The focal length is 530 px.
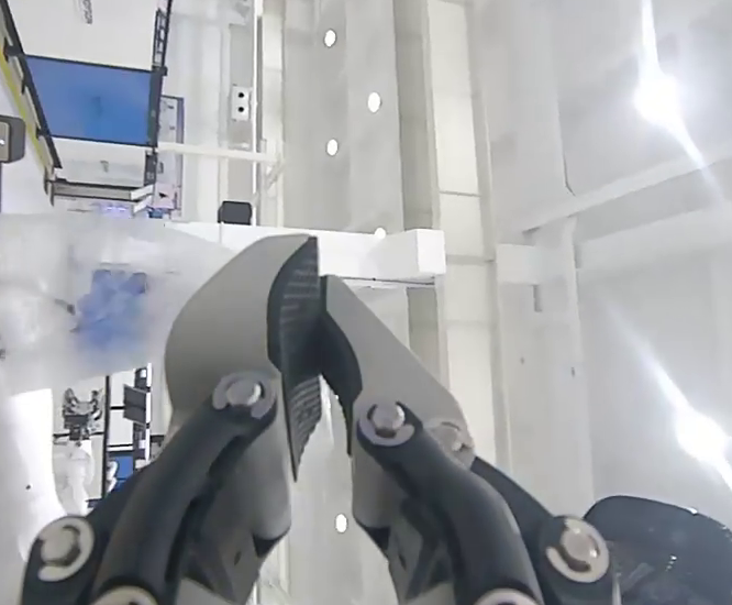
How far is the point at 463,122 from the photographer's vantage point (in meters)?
5.235

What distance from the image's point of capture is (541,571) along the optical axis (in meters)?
0.076

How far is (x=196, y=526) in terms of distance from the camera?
7.2 centimetres

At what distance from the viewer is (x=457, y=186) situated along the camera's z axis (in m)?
5.217

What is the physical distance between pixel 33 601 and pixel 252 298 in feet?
0.189

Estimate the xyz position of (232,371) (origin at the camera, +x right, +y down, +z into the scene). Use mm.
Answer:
(-23, 12, 91)

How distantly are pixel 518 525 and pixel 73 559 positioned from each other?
6.3 centimetres

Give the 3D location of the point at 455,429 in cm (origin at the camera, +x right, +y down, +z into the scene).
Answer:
(1.5, 2.1, 9.1)

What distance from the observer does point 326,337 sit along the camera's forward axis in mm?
106

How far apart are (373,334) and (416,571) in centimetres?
4.2

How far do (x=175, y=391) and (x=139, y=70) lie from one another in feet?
13.483

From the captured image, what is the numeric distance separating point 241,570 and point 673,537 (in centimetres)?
46.1

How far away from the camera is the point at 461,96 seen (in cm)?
522.9

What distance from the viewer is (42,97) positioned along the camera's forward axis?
3.711 metres

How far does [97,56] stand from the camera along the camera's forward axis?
3344 mm

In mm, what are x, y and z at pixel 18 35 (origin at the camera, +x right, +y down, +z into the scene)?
(-2237, -1722, 3063)

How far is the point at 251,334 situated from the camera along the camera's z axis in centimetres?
9.4
